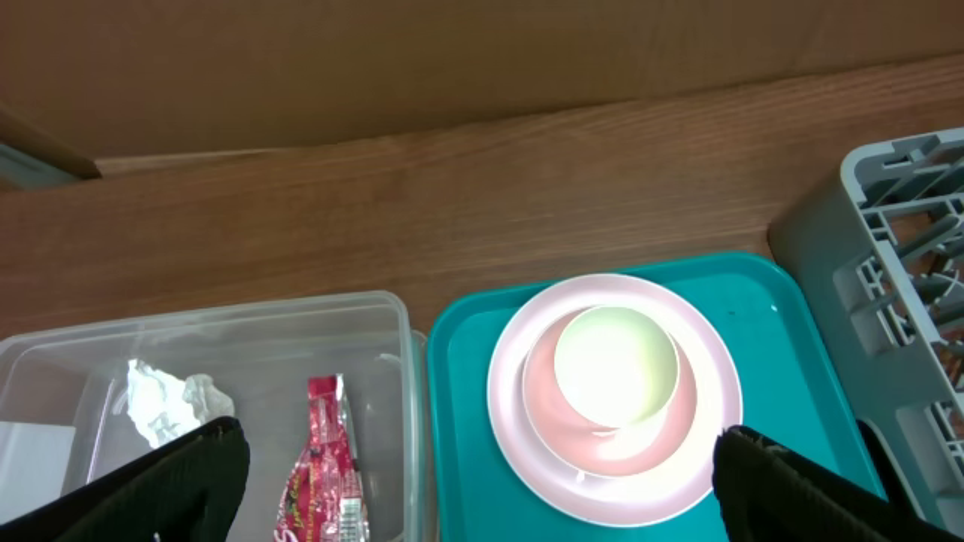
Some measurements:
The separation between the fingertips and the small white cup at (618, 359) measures 8.8 in.
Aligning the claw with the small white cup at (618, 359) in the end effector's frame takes 3.3 in right and 4.3 in down.
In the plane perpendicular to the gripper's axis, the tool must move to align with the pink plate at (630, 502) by 4.1 in right and 8.8 in down.
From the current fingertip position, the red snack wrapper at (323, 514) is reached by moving 4.6 in left, 9.6 in down and 6.8 in forward.
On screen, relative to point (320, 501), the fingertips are higher.
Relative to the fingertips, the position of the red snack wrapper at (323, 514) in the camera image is lower.
